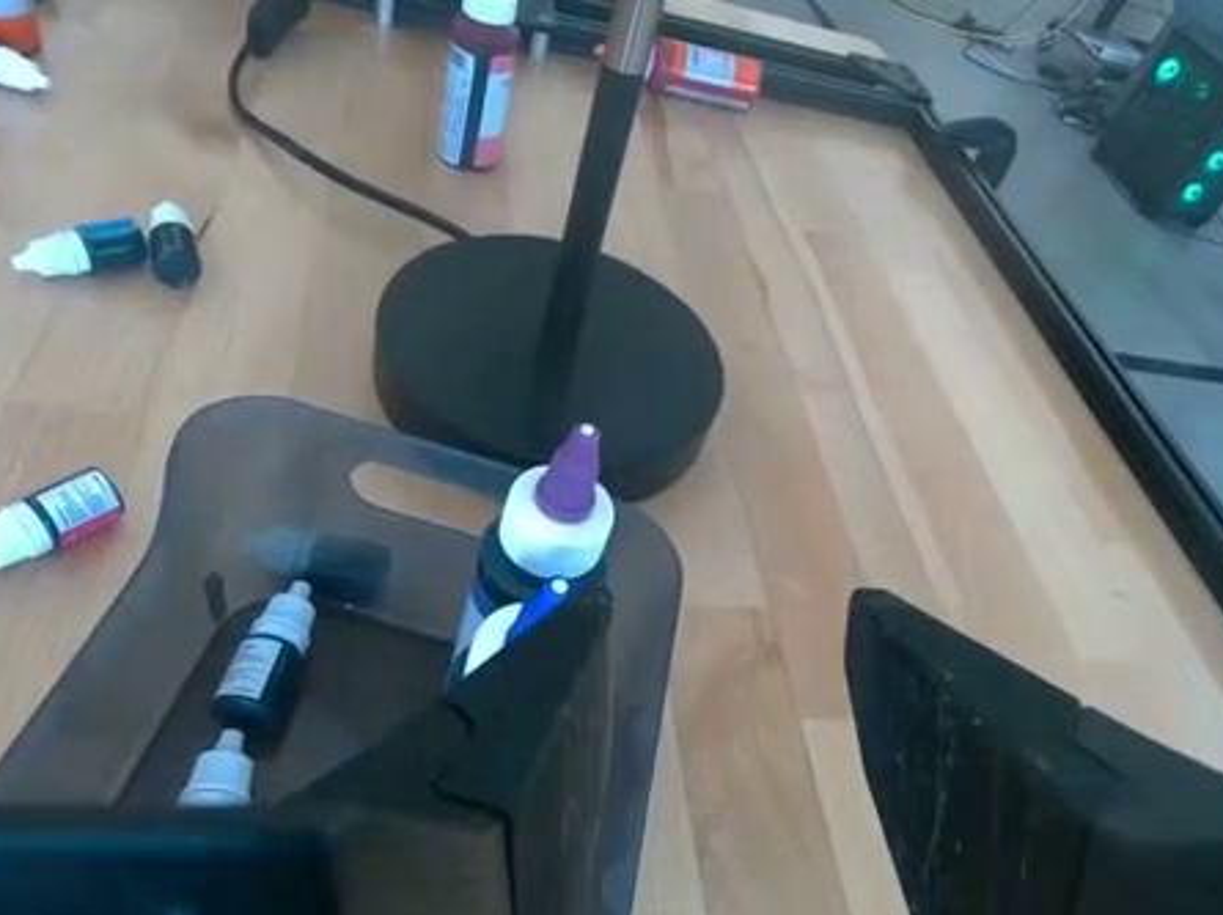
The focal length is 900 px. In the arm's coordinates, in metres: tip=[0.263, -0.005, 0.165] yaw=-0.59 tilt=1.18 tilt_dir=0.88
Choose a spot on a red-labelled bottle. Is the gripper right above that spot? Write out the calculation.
Red-labelled bottle: at (465, 108)
Spot straight below the gripper: below the image
Offset right in the image ≈ -0.082 m
Offset up in the image ≈ 0.418 m
Image right, in the arm's axes = (cos(yaw), sin(yaw)) = (cos(-0.59), sin(-0.59)) = (0.831, -0.556)
Image up, in the arm's axes = (-sin(yaw), cos(yaw)) = (0.556, 0.831)
Move = offset right · image right + offset up · image up = -0.082 · (0.831, -0.556) + 0.418 · (0.556, 0.831) = (0.164, 0.393) m
New position = tip + move = (0.263, -0.005) + (0.164, 0.393) = (0.427, 0.388) m
Distance to move = √(0.164² + 0.393²) = 0.426 m
Lined up (within 0.02 m)? 0.426 ≥ 0.02, so no
